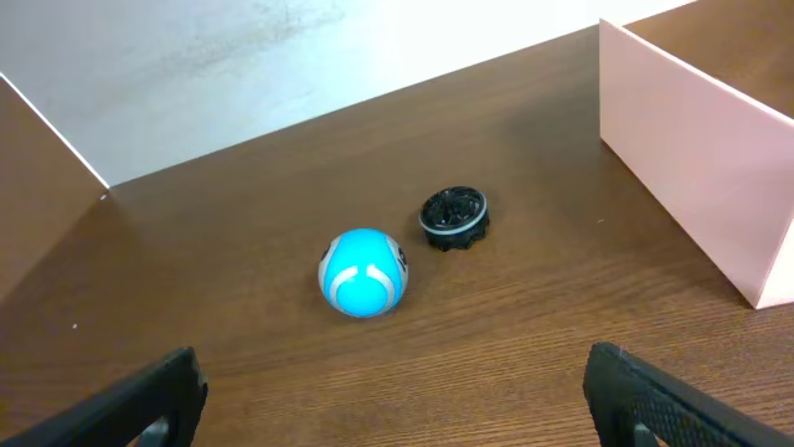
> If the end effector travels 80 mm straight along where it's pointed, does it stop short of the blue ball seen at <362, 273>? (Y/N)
Y.
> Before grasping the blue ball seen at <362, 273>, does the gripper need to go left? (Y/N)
Y.
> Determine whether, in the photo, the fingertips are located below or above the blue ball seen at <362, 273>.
Below.
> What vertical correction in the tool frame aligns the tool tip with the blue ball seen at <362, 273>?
66 mm down.
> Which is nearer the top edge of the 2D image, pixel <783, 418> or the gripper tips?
The gripper tips.
